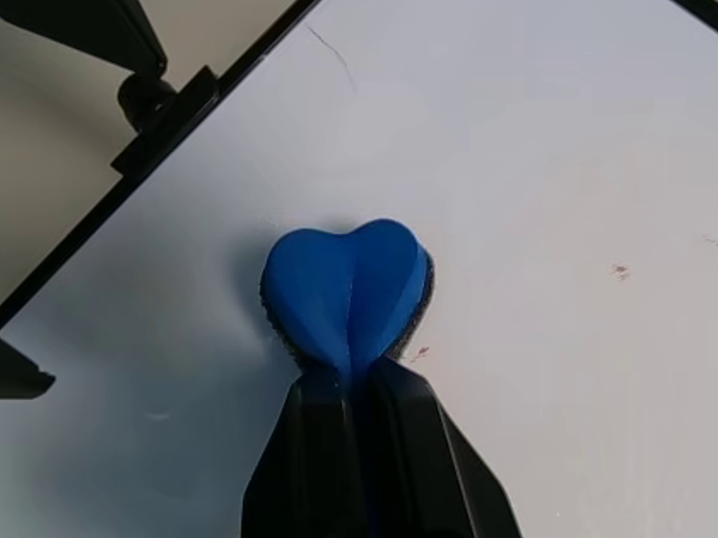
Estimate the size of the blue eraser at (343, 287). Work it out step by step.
Physical span ≈ 3.7 cm
Opposite edges: (282, 339), (411, 232)
Apparent span = sqrt((411 - 282)^2 + (339 - 232)^2) = 168 px
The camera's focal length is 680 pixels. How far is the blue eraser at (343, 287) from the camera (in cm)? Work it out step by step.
Distance = focal length * physical span / apparent span = 680 * 3.7 / 168 = 15.0 cm
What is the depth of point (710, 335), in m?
0.16
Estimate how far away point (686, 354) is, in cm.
16.4
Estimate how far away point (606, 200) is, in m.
0.17
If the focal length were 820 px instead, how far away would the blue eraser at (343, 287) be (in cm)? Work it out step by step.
Distance = focal length * physical span / apparent span = 820 * 3.7 / 168 = 18.1 cm
